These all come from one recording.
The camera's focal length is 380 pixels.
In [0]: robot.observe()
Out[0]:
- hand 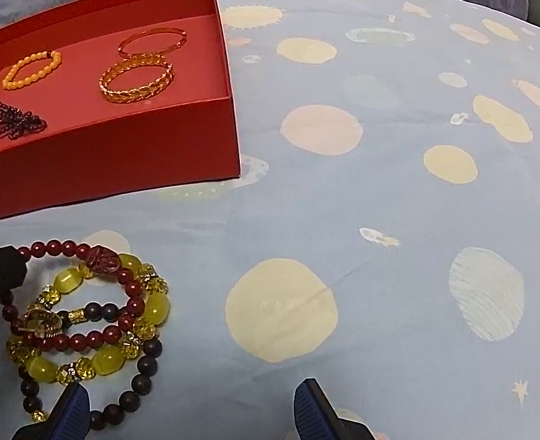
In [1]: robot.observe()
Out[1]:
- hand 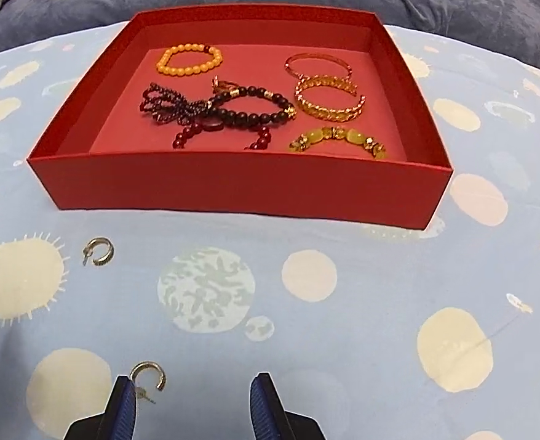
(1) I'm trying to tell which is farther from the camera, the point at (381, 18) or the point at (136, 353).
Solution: point at (381, 18)
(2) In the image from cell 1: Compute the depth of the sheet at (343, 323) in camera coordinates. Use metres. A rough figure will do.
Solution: 0.18
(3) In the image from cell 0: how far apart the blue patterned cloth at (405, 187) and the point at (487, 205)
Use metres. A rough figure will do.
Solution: 0.05
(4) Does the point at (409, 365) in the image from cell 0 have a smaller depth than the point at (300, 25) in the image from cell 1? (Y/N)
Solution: Y.
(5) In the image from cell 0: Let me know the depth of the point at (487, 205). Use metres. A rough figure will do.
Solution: 0.19
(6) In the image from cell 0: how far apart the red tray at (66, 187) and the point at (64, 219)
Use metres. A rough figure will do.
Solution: 0.02
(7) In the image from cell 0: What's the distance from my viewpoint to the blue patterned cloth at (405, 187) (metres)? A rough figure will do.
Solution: 0.20
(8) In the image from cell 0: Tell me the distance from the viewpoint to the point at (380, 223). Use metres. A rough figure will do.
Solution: 0.18
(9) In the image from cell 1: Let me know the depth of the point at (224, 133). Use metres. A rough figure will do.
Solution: 0.27
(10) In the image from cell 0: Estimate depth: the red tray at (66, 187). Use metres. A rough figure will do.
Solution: 0.18
